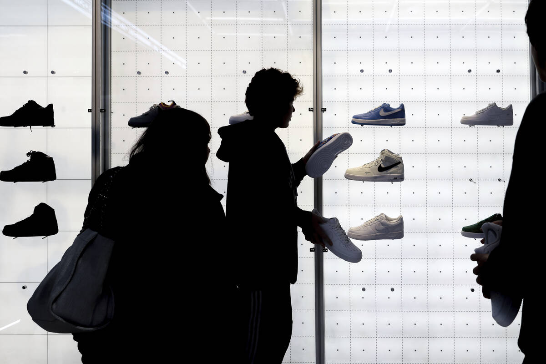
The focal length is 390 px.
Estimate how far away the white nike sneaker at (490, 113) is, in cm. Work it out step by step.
Edges: (461, 118), (513, 118)
Physical size across the view ≈ 38.7 cm
Apparent size = 513 - 461 = 52 px
Distance = focal length × physical size / apparent size = 390 × 38.7 / 52 = 290.3 cm
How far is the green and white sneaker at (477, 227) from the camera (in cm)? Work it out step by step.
Edges: (461, 234), (502, 217)
Physical size across the view ≈ 32.0 cm
Apparent size = √((502 - 461)² + (234 - 217)²) = 44 px
Distance = focal length × physical size / apparent size = 390 × 32.0 / 44 = 283.6 cm
